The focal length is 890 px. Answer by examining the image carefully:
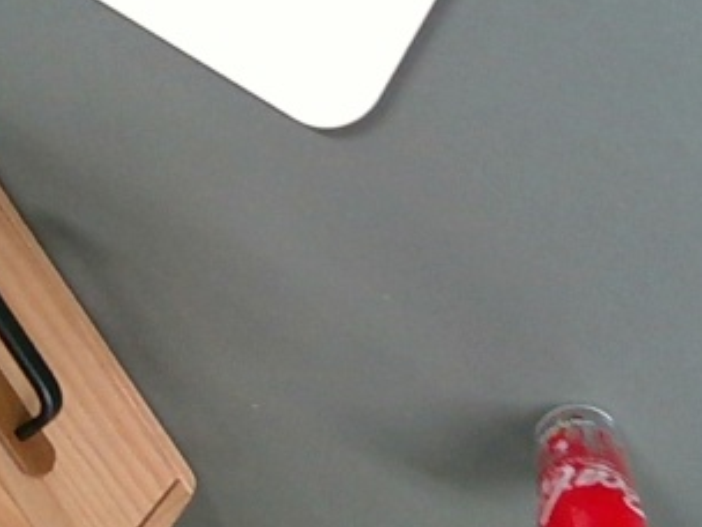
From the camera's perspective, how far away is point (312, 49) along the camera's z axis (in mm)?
513

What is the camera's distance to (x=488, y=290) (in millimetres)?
535

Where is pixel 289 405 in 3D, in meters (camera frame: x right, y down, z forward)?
(-0.040, 0.092, 0.570)

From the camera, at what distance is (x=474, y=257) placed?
53.1 cm

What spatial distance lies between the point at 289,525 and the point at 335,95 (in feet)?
0.932

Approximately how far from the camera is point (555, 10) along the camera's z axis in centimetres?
49.5

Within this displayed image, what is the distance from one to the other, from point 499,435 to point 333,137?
210 mm

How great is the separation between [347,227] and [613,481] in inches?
8.23

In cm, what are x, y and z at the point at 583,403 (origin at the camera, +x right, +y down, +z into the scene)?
(14.0, 8.5, 54.1)

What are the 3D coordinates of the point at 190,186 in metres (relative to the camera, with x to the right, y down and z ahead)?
(-0.099, -0.047, 0.547)

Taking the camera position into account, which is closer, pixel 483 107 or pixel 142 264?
pixel 483 107

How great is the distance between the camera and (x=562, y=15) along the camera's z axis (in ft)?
1.622

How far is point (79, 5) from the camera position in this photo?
532 mm

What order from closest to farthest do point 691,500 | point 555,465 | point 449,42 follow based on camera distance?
point 555,465, point 449,42, point 691,500

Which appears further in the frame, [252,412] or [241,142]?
[252,412]

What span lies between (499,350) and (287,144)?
17.7 centimetres

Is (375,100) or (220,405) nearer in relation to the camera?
(375,100)

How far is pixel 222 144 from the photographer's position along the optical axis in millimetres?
538

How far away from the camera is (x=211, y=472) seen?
0.590m

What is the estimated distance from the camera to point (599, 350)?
0.533m

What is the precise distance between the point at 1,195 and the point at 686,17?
1.371ft

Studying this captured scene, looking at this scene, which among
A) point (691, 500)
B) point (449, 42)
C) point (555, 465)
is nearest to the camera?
point (555, 465)

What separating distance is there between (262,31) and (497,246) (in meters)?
0.184
